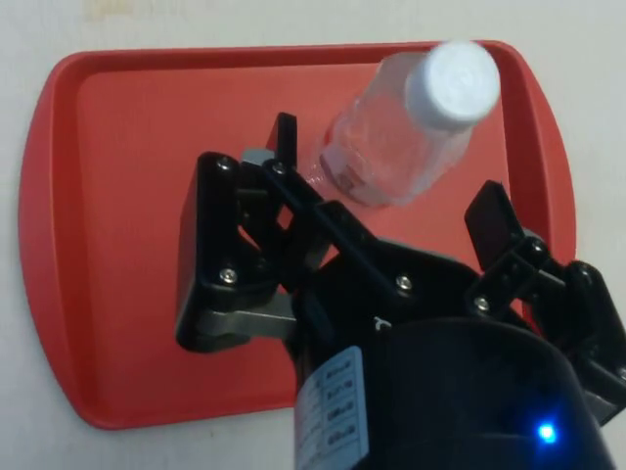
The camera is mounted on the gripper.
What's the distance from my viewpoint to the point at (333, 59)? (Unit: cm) 45.3
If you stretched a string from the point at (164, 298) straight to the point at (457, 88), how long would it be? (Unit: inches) 11.0
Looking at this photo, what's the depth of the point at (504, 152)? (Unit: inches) 18.6
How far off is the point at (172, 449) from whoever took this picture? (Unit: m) 0.422
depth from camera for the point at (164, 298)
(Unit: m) 0.425
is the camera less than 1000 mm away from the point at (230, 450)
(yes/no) yes
